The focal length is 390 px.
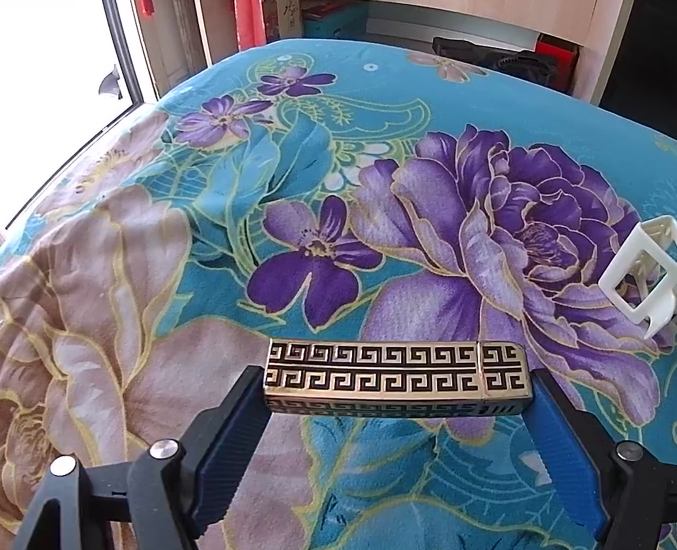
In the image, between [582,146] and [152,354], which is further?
[582,146]

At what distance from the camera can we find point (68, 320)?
0.548 feet

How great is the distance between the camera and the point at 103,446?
0.135 metres

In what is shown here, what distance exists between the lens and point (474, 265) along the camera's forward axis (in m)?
0.180

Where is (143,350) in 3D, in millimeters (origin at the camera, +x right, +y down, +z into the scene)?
(-91, 35, 160)

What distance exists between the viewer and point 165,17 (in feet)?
3.278

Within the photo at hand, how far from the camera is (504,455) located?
5.00 inches

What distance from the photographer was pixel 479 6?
992 mm

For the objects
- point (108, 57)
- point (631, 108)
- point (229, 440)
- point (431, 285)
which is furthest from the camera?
point (108, 57)

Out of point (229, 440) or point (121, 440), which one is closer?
point (229, 440)

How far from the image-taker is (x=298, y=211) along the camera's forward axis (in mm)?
199

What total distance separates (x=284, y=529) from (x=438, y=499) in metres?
0.057

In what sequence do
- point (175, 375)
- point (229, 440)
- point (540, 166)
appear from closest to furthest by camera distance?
1. point (229, 440)
2. point (175, 375)
3. point (540, 166)

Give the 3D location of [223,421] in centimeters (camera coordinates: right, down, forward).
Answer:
(-2.8, 3.5, 8.5)

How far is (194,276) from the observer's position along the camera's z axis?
7.09 inches

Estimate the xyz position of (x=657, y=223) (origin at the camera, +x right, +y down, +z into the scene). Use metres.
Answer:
(0.147, -0.024, 0.134)

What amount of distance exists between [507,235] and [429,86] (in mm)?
166

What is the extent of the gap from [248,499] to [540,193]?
222 millimetres

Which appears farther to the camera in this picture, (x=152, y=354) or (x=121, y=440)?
(x=152, y=354)

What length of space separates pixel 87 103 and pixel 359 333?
1917mm

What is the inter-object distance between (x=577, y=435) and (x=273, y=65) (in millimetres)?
366

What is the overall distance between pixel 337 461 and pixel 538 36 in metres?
1.452

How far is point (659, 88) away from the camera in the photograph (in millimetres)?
733
